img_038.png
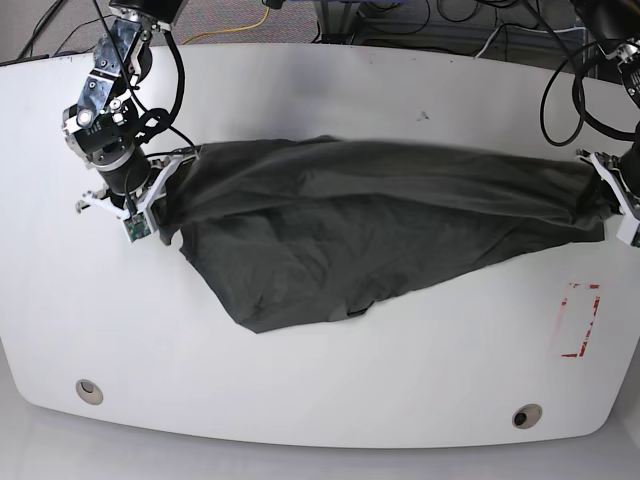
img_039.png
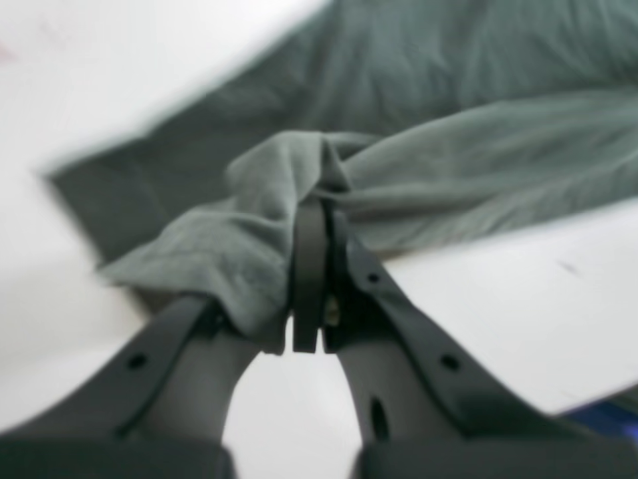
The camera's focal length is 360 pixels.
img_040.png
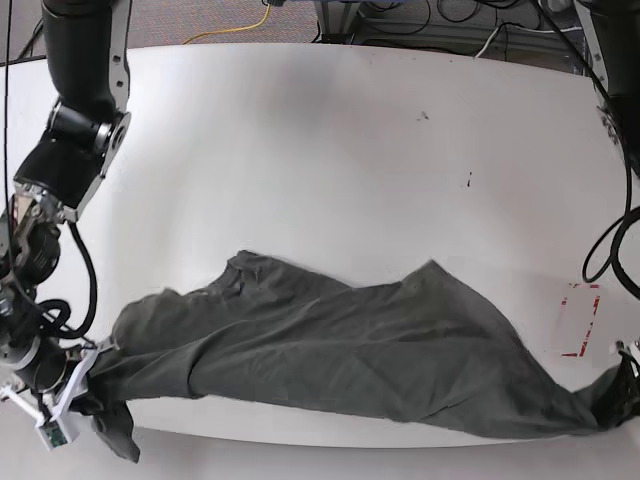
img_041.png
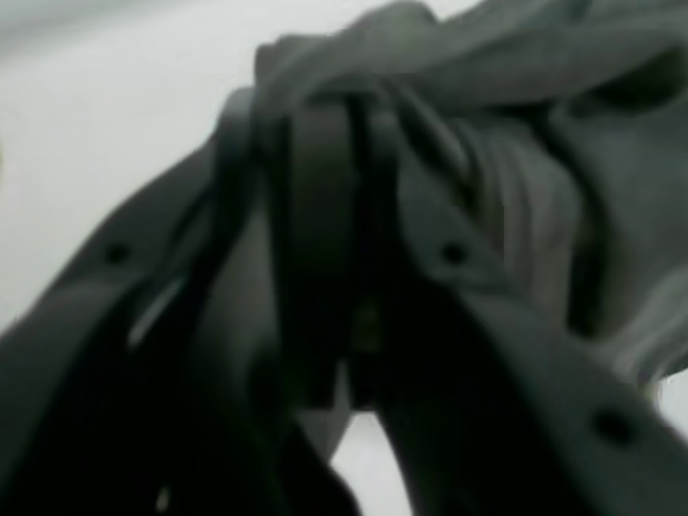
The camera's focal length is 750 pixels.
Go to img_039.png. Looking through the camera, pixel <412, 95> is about 10.0 inches away.
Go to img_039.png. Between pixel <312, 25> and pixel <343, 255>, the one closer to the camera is pixel <343, 255>.
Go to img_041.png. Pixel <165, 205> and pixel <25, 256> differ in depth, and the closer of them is pixel <165, 205>.
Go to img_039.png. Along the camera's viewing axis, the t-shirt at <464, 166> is 9.7 inches out.
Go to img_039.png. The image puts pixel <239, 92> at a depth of 10.2 inches.
